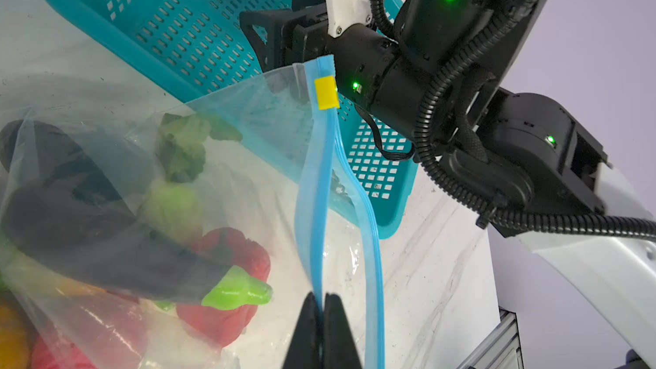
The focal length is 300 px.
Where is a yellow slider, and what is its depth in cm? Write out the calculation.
Pixel: (326, 92)
Edges: (324, 77), (329, 108)
Size in pixels = √((329 − 324)² + (108 − 77)²) = 31 px
Physical size ≈ 1.4 cm
Distance from the camera = focal length × physical size / size in pixels = 300 × 1.4 / 31 = 13.5 cm
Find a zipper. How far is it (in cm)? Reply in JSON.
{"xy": [318, 214], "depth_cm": 10.0}
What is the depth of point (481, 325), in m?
0.60
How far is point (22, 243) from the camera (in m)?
0.19
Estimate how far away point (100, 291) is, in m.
0.20
